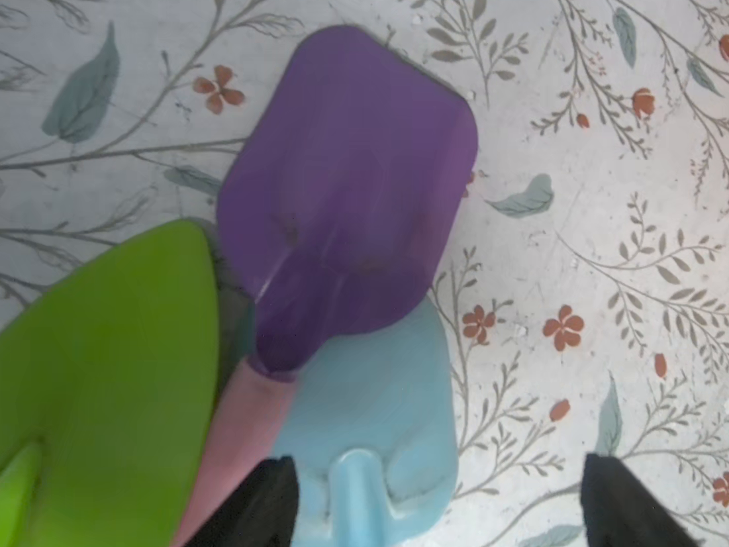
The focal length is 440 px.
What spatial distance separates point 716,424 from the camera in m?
0.177

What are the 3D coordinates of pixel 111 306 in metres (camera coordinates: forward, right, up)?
(0.133, -0.067, -0.007)

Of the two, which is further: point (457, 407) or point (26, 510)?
point (457, 407)

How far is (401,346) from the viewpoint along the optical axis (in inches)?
5.84

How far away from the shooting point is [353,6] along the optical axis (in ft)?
0.484

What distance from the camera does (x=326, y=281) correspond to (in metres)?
0.130

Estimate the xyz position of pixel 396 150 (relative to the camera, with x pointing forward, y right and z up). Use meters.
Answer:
(0.138, 0.011, 0.037)

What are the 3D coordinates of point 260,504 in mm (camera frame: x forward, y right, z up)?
(88, -18, -38)

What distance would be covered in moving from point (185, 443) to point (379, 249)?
2.75 inches

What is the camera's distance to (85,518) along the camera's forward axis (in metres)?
0.127

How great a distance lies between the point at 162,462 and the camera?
0.130 metres

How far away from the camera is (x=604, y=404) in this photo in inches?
6.65

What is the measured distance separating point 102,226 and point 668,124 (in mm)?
209

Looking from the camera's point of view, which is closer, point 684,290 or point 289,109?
point 289,109

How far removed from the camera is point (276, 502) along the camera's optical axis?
97mm

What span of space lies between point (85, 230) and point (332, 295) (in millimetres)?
75

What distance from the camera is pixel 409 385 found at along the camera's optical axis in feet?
0.487

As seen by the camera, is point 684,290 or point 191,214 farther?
point 684,290

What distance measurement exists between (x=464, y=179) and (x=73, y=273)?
118 millimetres

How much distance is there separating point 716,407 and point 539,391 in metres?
0.086

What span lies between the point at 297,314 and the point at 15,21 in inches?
4.39
